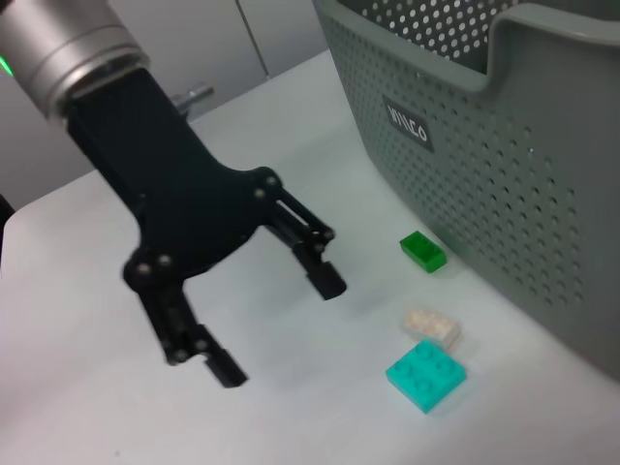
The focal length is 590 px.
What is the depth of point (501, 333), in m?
0.334
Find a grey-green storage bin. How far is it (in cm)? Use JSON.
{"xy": [485, 101], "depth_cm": 24.0}
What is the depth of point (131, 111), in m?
0.268
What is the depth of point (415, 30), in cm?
51.0
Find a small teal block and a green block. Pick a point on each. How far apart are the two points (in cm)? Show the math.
Small teal block: at (424, 375), depth ≈ 32.0 cm
Green block: at (427, 254), depth ≈ 38.2 cm
Difference across the image ≈ 6.5 cm
Depth difference = 38.2 − 32.0 = 6.2 cm
Straight-line distance = √(difference across the image² + depth difference²) = √(6.5² + 6.2²) = 9.0 cm
